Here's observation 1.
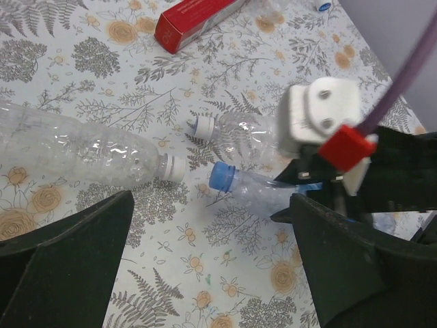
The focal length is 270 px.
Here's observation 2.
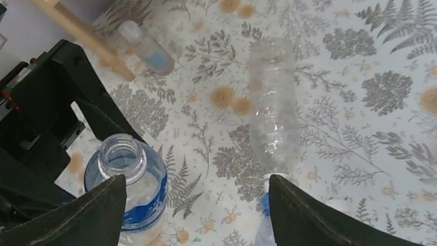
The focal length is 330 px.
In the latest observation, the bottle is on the left.
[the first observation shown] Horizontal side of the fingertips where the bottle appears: left
